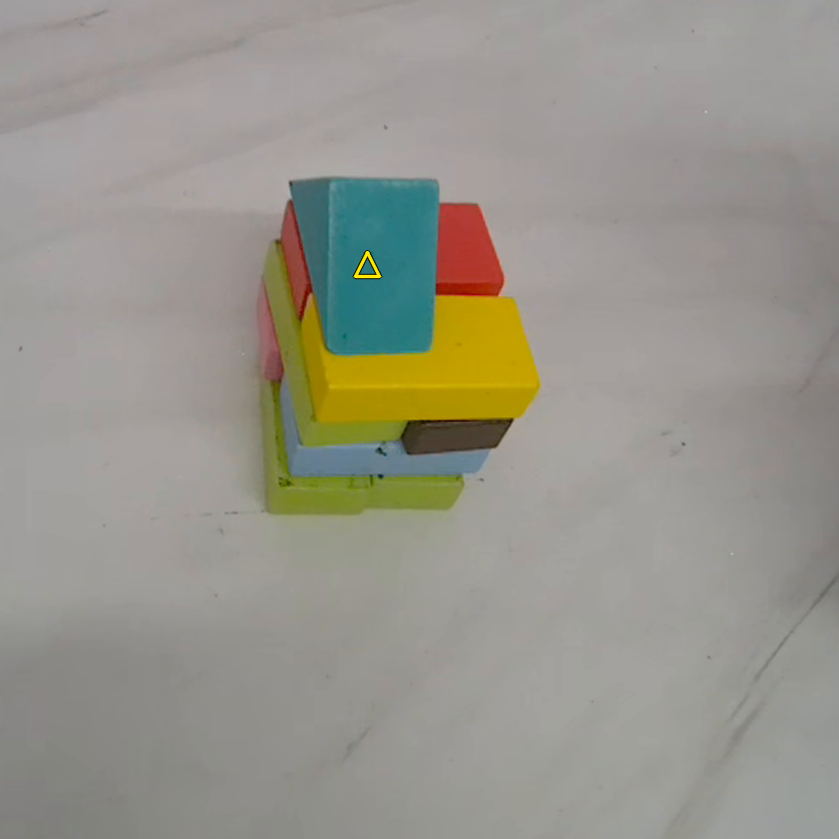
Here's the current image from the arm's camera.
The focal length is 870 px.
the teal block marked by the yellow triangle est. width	33 mm
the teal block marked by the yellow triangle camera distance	221 mm
